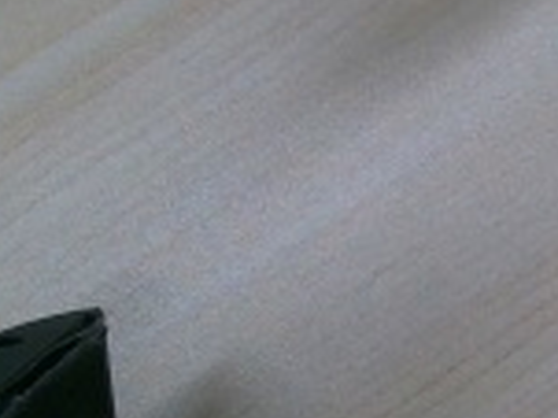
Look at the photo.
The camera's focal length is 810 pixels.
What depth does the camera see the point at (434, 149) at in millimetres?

117mm

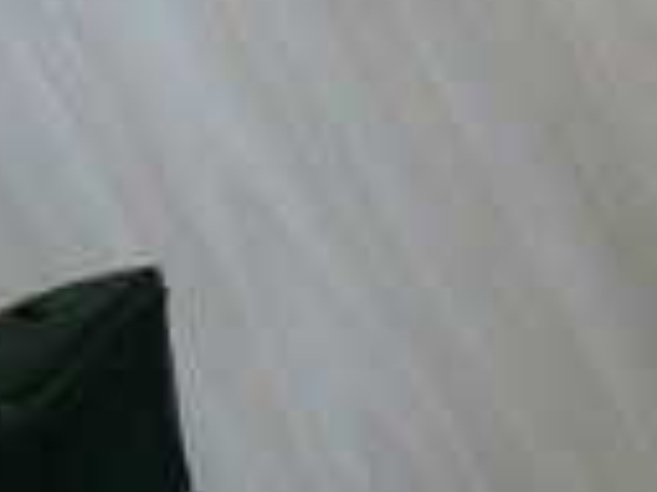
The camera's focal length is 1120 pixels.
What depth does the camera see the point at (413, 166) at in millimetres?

215mm

